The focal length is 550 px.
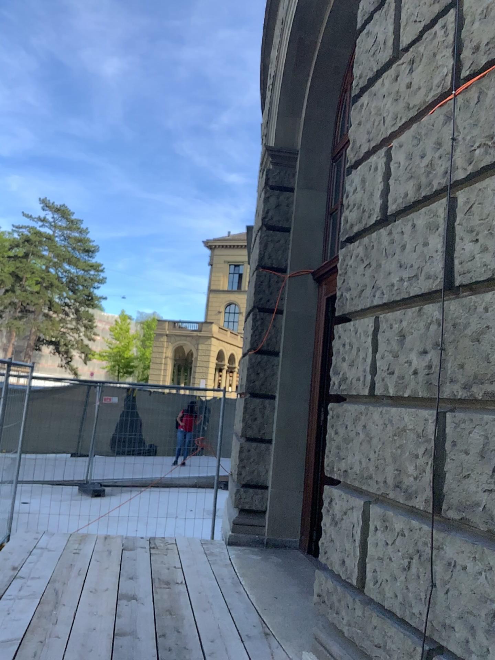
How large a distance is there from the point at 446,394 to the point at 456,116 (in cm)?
133

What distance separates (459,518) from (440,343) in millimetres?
755

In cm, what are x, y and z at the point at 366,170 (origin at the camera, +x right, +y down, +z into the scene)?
(75, -96, 346)

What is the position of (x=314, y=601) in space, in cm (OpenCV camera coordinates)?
(41, 169, 336)

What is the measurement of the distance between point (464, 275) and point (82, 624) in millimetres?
3276

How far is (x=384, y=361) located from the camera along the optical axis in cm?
296

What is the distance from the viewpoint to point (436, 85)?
287cm

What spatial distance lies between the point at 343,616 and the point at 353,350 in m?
1.46

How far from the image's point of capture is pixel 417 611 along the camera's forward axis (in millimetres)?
2428

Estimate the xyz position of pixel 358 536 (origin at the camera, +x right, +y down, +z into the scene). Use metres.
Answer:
(0.60, 1.14, 2.96)

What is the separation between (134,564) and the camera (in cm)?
497

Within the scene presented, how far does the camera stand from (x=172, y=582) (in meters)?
4.59

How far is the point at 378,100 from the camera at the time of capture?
3408mm

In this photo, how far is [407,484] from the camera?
2.62 m

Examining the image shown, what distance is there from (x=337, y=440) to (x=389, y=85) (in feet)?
7.10

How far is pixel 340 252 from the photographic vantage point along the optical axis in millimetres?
3598

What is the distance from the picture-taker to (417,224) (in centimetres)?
284
